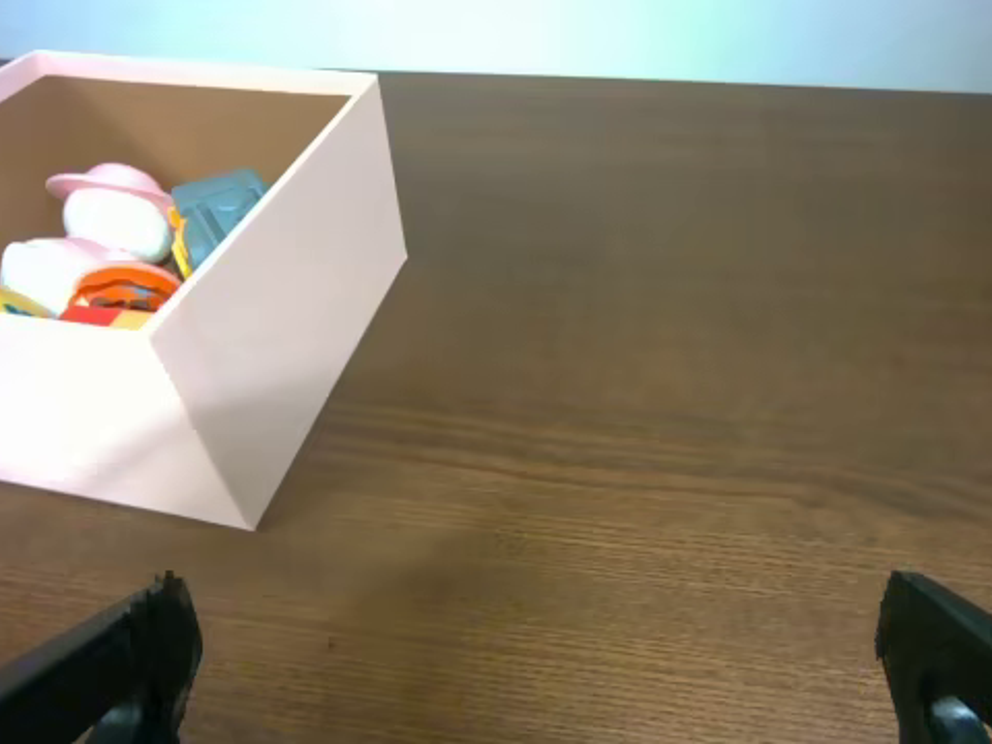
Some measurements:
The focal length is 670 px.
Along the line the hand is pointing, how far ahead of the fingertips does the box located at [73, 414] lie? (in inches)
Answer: 4.8
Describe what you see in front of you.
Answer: An open, pale box holding several colorful objects sits at the left of a brown wood-grain surface, with two dark gripper tips at the bottom corners of the view.
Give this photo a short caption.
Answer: Box of colorful items on wood
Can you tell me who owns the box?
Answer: No, the photo doesn't show that.
